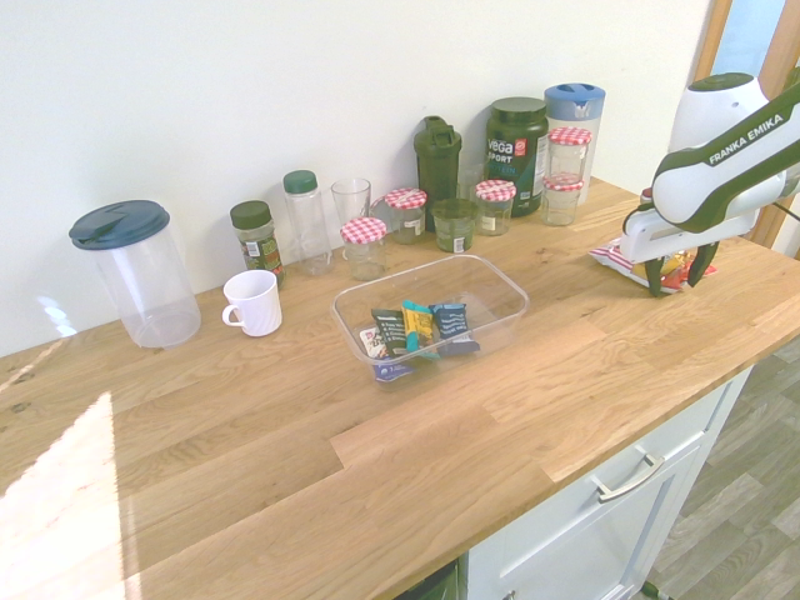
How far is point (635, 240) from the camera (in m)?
0.721
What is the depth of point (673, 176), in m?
0.556
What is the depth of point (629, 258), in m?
0.743
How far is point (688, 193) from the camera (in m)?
0.542
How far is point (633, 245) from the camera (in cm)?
72.7
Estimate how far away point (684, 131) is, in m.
0.626
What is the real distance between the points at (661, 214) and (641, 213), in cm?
12.7
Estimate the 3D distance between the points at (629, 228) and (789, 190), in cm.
19.8
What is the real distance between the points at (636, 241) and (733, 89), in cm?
22.3
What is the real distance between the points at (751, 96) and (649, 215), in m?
0.188
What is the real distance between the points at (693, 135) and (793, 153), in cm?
19.8
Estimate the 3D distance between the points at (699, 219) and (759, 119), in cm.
12.3
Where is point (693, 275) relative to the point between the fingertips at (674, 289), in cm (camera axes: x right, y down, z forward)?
2.8, -2.3, -0.6
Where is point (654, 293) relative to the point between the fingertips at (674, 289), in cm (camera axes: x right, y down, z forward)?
-4.2, 0.7, -1.7
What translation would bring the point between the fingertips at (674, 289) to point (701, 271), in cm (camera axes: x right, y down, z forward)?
2.6, -2.7, -3.3
